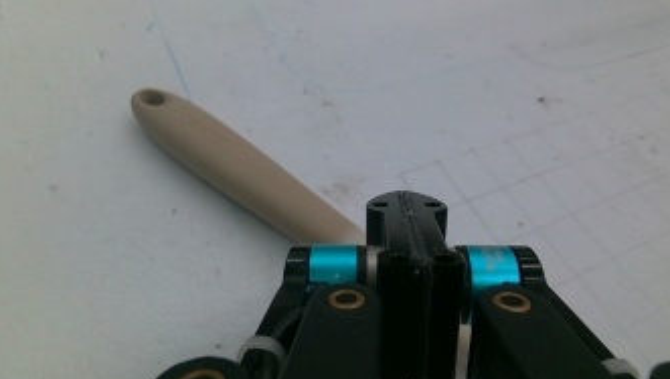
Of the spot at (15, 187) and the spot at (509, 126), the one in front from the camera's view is the spot at (15, 187).
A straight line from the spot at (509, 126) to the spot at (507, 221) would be 60 millimeters long.
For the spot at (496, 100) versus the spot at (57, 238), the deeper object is the spot at (496, 100).
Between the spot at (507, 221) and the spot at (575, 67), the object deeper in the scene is the spot at (575, 67).
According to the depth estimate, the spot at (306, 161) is 193 millimeters from the camera.
